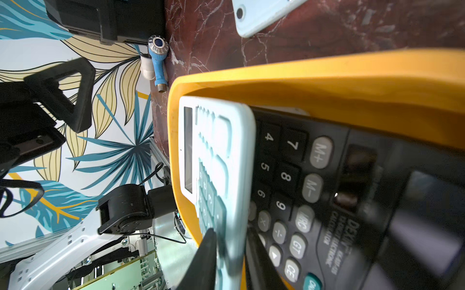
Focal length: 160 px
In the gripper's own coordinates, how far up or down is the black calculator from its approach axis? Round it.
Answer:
Target offset 2 centimetres up.
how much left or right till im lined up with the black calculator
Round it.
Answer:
Close to 7 centimetres right.
